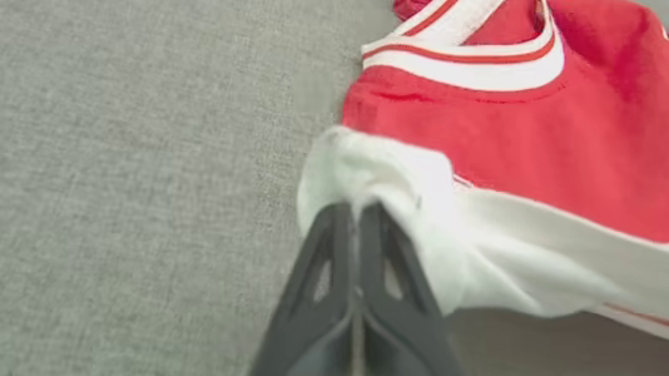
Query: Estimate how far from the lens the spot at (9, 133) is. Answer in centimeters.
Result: 17.0 centimeters.
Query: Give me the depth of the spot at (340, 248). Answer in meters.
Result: 0.089 meters.
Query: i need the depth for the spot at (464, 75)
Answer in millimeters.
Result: 243 millimeters.
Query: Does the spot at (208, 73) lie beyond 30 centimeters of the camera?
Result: Nope.
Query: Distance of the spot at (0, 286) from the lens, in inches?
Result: 5.6 inches.
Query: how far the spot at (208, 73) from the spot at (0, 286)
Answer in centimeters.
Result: 10.0 centimeters.
